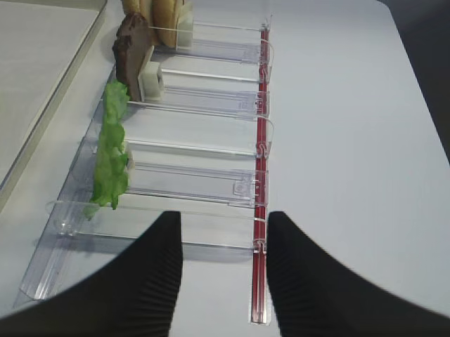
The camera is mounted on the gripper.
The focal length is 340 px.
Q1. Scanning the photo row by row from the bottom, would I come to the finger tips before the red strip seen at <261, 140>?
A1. yes

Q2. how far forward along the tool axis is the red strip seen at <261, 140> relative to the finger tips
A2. 25.3 centimetres

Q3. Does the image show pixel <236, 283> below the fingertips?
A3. yes

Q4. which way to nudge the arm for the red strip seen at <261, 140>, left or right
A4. right

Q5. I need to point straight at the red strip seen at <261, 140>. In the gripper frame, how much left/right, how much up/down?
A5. right 4.0 centimetres; down 5.2 centimetres

